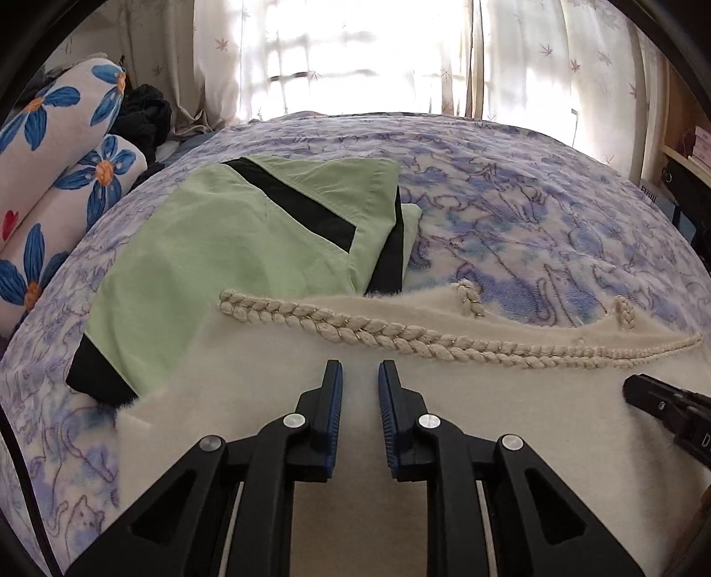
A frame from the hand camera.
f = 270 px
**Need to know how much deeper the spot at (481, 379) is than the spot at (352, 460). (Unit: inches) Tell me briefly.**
Close to 0.8 inches.

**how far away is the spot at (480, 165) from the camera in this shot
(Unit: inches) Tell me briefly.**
Estimated at 14.9 inches.

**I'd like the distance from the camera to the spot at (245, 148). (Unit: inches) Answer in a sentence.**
The depth is 20.3 inches.

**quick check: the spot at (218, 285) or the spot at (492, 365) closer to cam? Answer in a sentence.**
It's the spot at (492, 365).

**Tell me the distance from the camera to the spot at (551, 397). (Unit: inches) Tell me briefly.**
4.4 inches.

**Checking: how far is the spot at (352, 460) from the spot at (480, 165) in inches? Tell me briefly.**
Looks like 17.9 inches.

